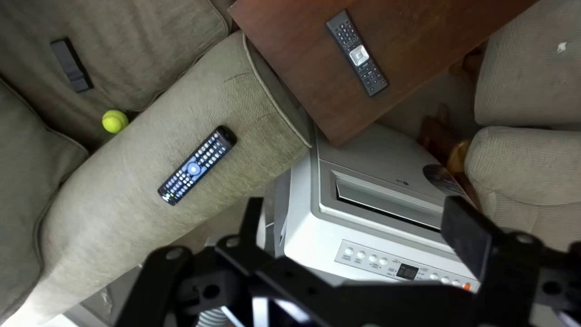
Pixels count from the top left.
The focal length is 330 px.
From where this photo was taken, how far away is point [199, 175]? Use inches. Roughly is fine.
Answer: 27 in
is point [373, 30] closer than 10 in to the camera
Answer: No
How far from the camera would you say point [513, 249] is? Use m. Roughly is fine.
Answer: 0.11 m
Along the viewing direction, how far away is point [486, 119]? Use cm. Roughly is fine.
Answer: 101 cm
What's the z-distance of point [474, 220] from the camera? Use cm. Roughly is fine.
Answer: 13 cm
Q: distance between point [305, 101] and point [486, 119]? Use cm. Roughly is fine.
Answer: 61 cm
